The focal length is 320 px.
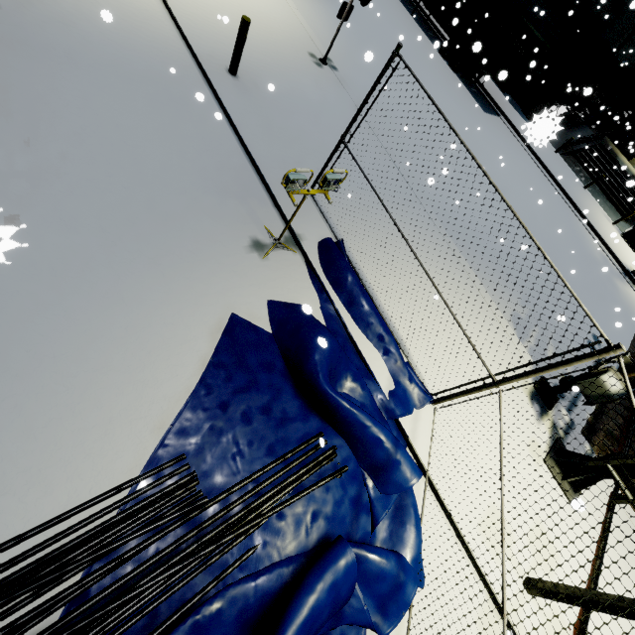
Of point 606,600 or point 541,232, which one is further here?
point 541,232

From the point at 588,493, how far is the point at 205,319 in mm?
9286

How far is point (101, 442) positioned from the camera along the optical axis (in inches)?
144

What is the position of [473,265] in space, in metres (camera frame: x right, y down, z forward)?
(4.93, -1.64, 10.02)

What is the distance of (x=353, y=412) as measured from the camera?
4781mm

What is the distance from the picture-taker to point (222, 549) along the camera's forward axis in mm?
3645

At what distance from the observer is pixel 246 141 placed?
694 cm

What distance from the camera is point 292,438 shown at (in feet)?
15.3

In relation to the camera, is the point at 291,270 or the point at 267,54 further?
the point at 267,54

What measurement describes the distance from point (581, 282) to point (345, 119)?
12677mm

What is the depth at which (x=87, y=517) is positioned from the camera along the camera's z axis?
3307mm

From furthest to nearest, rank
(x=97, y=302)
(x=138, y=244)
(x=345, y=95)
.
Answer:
(x=345, y=95), (x=138, y=244), (x=97, y=302)

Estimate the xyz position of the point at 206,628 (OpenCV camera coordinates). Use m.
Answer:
(-1.13, 3.19, 3.25)

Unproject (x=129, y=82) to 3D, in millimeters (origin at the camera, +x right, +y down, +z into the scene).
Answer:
(-3703, -4622, 6254)

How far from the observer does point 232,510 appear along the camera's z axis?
12.9 feet

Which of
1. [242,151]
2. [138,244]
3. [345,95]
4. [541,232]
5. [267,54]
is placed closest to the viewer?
[138,244]

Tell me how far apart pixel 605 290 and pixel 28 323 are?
68.5ft

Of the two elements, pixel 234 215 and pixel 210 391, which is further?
pixel 234 215

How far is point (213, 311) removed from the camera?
500cm

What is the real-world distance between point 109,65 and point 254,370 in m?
6.64

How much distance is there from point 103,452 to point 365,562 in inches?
141

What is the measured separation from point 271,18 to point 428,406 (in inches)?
492

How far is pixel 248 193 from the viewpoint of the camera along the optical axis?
648cm
